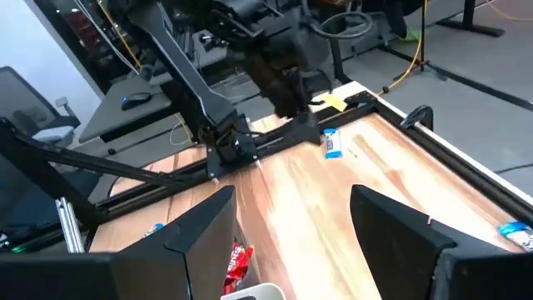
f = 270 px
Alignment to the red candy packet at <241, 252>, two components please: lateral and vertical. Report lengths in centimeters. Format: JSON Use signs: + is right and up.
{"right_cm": -5.4, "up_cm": -22.1}

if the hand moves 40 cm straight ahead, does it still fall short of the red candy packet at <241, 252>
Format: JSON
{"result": false}

